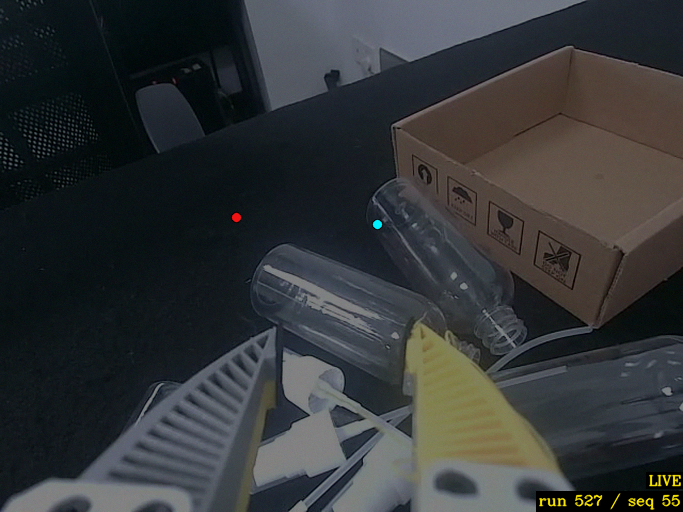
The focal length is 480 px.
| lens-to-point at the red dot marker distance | 0.385 m |
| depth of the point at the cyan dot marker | 0.338 m |
